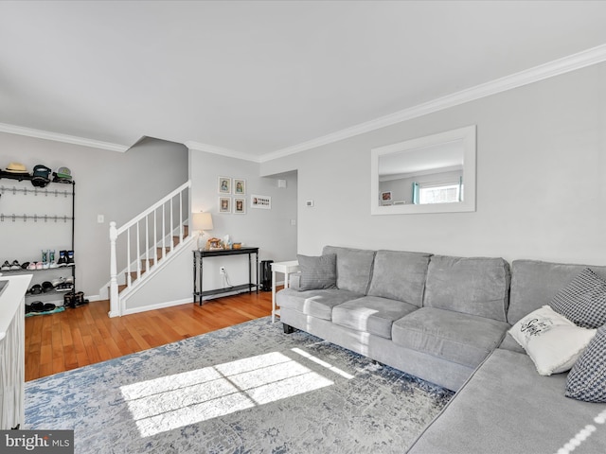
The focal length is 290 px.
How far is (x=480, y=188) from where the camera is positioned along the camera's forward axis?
2588 millimetres

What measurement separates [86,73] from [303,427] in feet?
9.97

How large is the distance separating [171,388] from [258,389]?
0.62m

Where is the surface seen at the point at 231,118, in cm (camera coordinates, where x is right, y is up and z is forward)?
(-83, 126, 330)

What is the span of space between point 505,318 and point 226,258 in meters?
3.82

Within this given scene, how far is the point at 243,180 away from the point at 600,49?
431 centimetres

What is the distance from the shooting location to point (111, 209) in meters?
4.48

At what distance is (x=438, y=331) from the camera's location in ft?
6.36

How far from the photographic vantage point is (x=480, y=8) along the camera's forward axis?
5.31ft

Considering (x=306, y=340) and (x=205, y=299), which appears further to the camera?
(x=205, y=299)

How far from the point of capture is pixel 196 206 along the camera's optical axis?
173 inches

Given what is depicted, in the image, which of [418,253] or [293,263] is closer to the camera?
[418,253]

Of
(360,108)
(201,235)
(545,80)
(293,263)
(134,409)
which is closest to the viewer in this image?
(134,409)

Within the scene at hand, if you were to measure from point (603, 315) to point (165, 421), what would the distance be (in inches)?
98.7

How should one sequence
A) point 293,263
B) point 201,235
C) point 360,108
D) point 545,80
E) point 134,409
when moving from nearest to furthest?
point 134,409 → point 545,80 → point 360,108 → point 293,263 → point 201,235

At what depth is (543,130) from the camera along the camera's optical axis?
2268 mm

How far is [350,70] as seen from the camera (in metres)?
2.27

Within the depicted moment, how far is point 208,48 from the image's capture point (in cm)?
199

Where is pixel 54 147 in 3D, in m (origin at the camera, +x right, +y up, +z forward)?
(-3.46, 1.11, 3.97)

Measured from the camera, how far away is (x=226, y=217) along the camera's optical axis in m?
4.76

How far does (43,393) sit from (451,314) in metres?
2.99

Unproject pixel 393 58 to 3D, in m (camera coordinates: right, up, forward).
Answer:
(0.67, 1.25, 2.10)
